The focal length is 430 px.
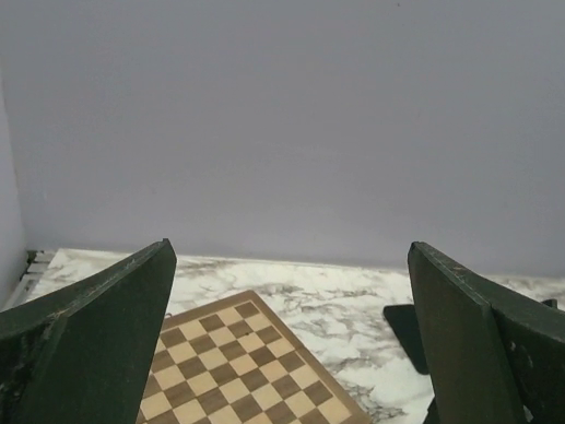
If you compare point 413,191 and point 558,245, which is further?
point 558,245

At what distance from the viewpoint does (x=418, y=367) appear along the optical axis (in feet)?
2.166

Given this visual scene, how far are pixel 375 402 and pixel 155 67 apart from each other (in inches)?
23.17

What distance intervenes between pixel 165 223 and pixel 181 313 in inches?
7.86

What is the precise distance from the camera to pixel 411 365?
2.188 feet

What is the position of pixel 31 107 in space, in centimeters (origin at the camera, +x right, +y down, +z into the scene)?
(-38.4, -16.0, 67.0)

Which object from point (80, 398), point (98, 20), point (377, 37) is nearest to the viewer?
point (80, 398)

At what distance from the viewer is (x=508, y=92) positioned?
0.730 m

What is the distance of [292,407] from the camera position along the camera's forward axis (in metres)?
0.544

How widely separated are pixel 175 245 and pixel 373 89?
45.1 cm

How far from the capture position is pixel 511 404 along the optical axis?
7.4 centimetres

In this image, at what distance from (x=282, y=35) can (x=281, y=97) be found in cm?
9.7

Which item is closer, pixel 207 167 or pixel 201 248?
pixel 207 167

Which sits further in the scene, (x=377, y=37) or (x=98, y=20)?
(x=377, y=37)

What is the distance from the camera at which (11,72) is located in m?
0.642

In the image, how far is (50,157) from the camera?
0.713 metres

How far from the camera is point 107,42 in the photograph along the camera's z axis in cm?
63.4

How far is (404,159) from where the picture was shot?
777 millimetres

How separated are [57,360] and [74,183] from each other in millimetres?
726

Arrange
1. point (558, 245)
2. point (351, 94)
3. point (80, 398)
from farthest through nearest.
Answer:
point (558, 245), point (351, 94), point (80, 398)

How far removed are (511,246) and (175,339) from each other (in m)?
0.724

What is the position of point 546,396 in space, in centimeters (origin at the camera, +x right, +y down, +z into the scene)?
(4.0, 2.8, 6.3)

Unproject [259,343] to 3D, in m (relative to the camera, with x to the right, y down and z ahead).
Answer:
(-0.032, 0.190, 0.627)
